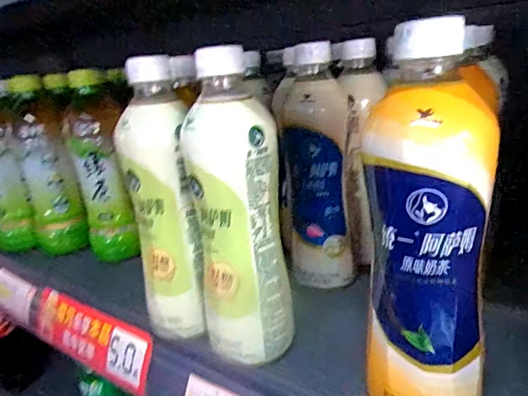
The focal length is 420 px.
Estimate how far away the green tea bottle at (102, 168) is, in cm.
48.6
